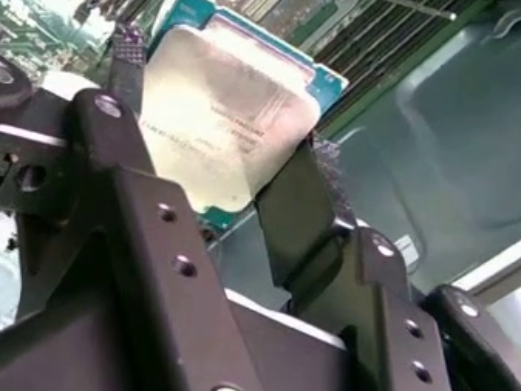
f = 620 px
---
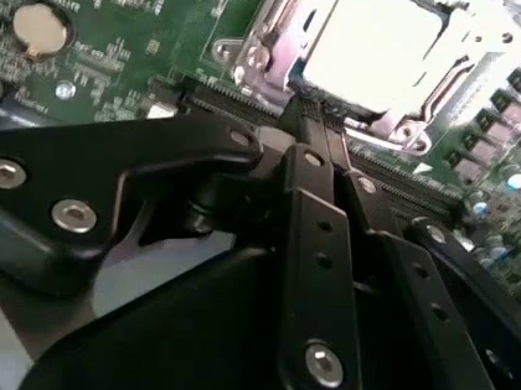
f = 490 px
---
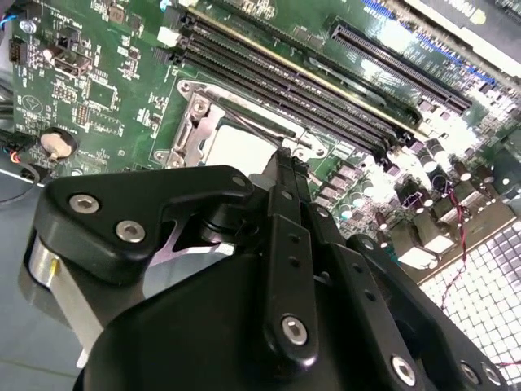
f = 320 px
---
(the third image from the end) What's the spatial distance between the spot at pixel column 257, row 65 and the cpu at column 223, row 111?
13 millimetres
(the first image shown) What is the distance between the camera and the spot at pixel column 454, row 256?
262 millimetres
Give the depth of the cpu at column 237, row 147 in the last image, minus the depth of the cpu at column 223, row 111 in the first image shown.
63 millimetres
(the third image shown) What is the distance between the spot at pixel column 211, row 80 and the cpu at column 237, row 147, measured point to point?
43 millimetres
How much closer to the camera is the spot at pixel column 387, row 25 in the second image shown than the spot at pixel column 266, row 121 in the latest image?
28 millimetres
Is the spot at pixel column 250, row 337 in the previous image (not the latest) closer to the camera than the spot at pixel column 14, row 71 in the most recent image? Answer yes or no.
Yes
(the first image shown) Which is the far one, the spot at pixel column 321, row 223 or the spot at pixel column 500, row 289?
The spot at pixel column 500, row 289
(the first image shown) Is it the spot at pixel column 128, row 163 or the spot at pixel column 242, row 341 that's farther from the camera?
The spot at pixel column 128, row 163
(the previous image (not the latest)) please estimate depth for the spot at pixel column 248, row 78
193 millimetres
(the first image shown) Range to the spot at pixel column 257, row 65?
139 millimetres
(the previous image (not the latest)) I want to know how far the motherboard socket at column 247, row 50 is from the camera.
185 millimetres
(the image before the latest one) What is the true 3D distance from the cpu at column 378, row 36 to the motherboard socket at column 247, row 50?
49 millimetres
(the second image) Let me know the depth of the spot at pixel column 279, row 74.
189 millimetres
